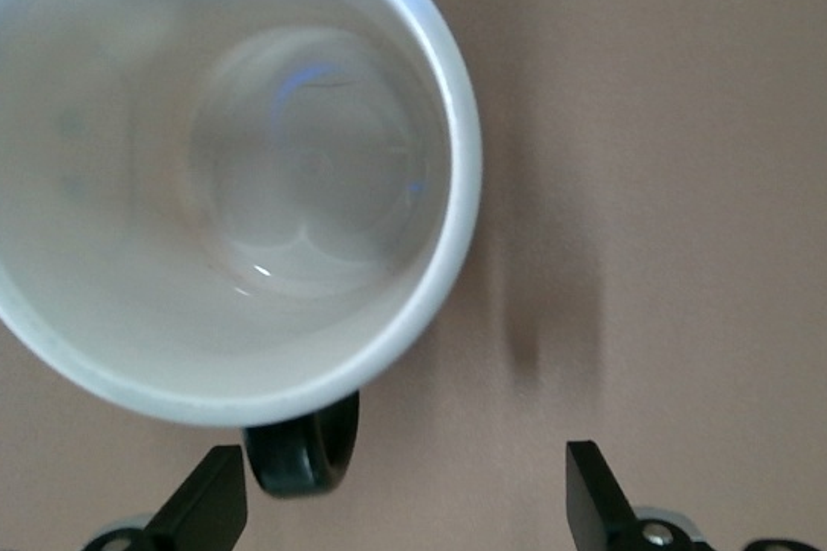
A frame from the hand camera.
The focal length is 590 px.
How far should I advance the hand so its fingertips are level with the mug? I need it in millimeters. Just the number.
33
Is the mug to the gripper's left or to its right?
left
